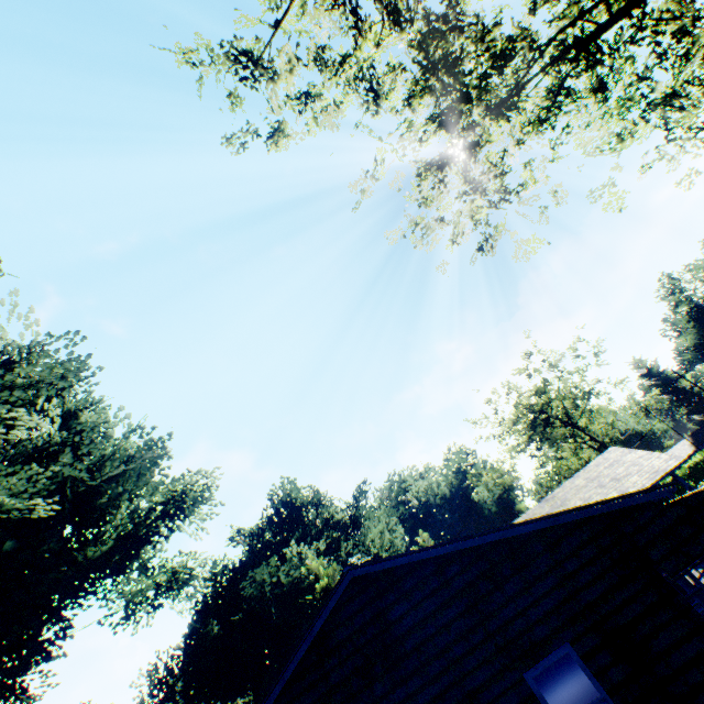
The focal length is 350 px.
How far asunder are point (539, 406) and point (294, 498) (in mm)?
35268

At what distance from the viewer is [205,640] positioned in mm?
34562

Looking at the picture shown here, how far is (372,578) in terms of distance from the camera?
27.3 feet

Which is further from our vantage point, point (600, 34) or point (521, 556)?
point (600, 34)

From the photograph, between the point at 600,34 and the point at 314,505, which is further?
the point at 314,505

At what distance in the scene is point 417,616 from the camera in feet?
25.0

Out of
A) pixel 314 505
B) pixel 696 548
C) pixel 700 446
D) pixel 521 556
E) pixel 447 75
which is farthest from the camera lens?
pixel 700 446

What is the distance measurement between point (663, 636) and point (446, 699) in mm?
4051

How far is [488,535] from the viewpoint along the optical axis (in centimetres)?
730

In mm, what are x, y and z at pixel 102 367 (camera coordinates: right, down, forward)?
(-20250, 1296, 28609)

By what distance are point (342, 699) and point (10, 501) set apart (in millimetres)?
19792

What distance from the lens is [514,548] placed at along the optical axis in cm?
744

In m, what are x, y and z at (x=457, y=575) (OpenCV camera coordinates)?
(2.28, 4.86, 7.64)

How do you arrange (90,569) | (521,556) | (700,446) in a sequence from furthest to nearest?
(700,446) > (90,569) > (521,556)

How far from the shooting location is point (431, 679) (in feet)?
23.1

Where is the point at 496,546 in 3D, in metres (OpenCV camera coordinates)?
(3.12, 4.19, 7.59)

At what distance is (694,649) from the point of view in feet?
19.1

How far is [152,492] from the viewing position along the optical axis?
30328 millimetres

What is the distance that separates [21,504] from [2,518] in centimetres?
291

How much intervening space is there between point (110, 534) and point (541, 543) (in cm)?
3064

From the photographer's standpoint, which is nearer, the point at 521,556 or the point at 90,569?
the point at 521,556

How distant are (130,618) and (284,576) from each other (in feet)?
46.2

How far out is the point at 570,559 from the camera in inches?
275
